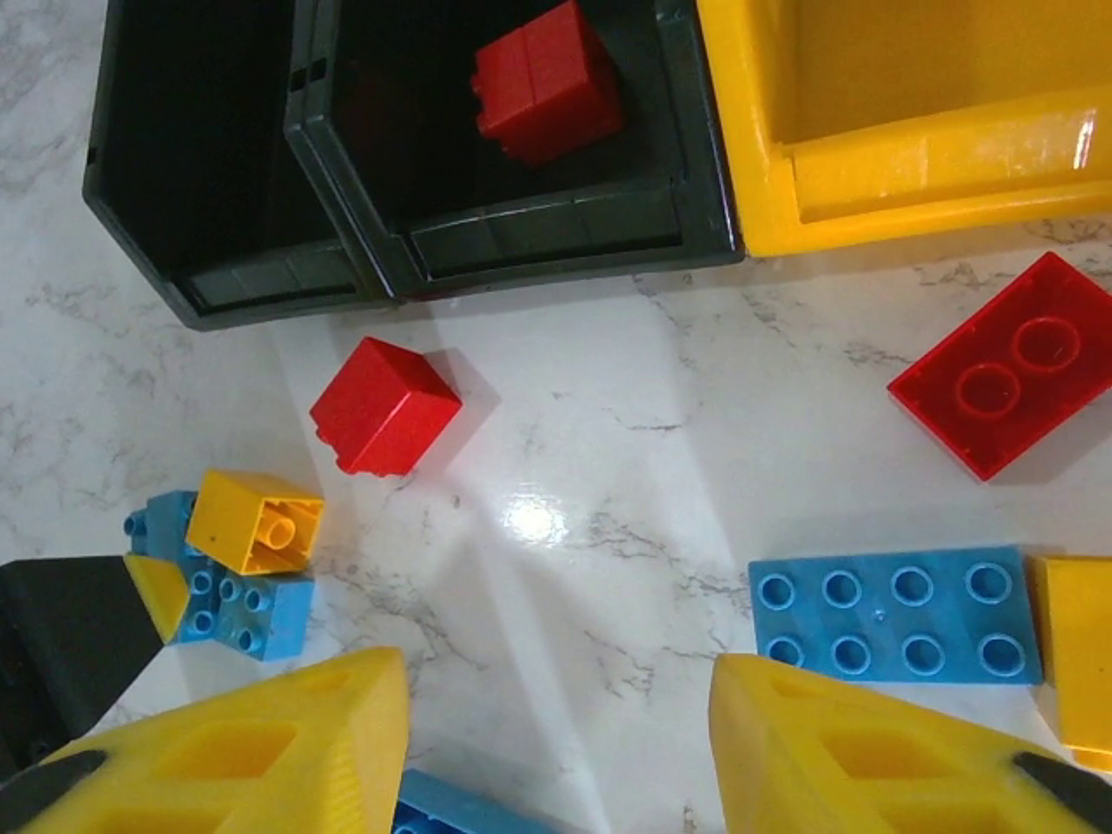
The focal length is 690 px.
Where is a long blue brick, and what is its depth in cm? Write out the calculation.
Pixel: (893, 619)
Opposite edges: (891, 552), (900, 682)
Size in pixels = √((900 − 891)² + (682 − 552)²) = 130 px
Physical size ≈ 3.1 cm
Distance from the camera = focal length × physical size ÷ size in pixels = 690 × 3.1 ÷ 130 = 16.5 cm
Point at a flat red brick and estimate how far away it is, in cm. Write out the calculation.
Pixel: (998, 365)
Opposite edges: (976, 315), (1065, 421)
Size in pixels = √((1065 − 976)² + (421 − 315)²) = 138 px
Physical size ≈ 3.1 cm
Distance from the camera = focal length × physical size ÷ size in pixels = 690 × 3.1 ÷ 138 = 15.5 cm
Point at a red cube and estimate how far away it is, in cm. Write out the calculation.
Pixel: (386, 405)
Opposite edges: (339, 468), (425, 356)
Size in pixels = √((425 − 339)² + (468 − 356)²) = 141 px
Physical size ≈ 5.3 cm
Distance from the camera = focal length × physical size ÷ size in pixels = 690 × 5.3 ÷ 141 = 25.9 cm
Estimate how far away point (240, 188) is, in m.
0.312
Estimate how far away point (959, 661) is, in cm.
15.9
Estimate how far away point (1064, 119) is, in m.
0.146
